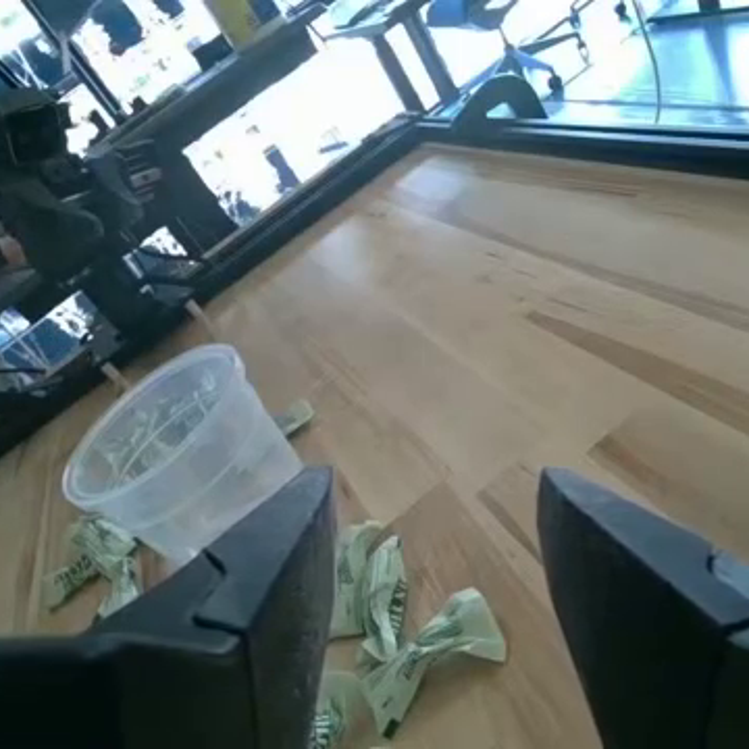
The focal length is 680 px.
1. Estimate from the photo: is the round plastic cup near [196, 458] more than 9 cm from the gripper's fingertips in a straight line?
Yes
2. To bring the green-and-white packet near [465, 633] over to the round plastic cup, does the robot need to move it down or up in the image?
up
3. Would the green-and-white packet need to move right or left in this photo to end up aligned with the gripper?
left
